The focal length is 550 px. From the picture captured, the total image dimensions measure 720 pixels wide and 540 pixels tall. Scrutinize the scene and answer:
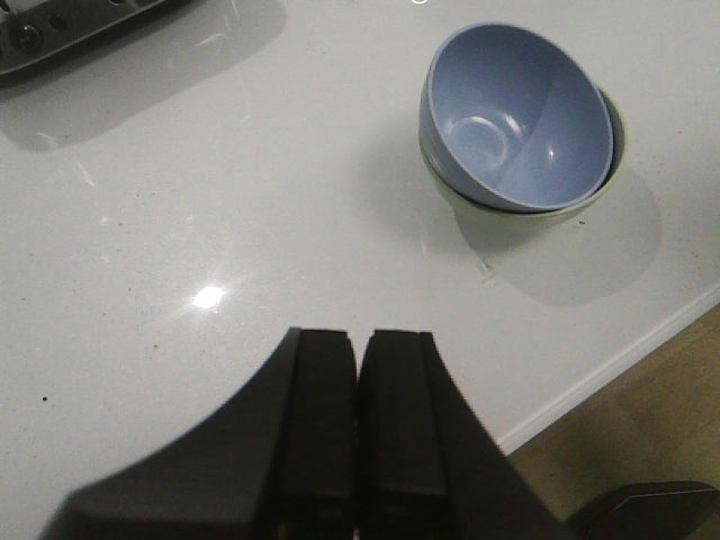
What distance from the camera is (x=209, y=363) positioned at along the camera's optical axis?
1.218 ft

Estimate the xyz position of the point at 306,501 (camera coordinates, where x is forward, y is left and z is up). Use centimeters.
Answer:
(7.1, 0.7, -3.3)

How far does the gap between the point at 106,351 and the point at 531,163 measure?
327 millimetres

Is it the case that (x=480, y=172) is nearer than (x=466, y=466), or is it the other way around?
(x=466, y=466)

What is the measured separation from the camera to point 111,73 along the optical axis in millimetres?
518

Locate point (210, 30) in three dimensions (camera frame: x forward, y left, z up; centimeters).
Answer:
(53.3, 14.4, 20.5)

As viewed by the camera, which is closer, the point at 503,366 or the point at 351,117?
the point at 503,366

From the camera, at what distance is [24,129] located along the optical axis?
49.4cm

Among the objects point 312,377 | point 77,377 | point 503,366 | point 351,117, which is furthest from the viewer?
point 351,117

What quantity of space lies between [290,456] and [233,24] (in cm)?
52.9

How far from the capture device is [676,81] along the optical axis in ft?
1.46

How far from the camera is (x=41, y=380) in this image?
1.236 feet

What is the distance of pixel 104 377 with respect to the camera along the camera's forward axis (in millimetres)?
374

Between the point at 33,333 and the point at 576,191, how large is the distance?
0.39 metres

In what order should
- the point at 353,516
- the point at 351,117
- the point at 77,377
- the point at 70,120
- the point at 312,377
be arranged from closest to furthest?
the point at 353,516 < the point at 312,377 < the point at 77,377 < the point at 351,117 < the point at 70,120

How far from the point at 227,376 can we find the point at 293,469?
12.06 inches

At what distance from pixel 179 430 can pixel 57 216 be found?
21.0 centimetres

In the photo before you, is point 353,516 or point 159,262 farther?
point 159,262

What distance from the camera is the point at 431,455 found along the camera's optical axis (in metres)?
0.08

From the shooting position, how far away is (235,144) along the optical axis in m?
0.46

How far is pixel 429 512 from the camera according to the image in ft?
0.23

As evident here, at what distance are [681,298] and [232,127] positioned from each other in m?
0.36

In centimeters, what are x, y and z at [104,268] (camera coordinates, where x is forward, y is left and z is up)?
(41.5, 19.2, -1.7)
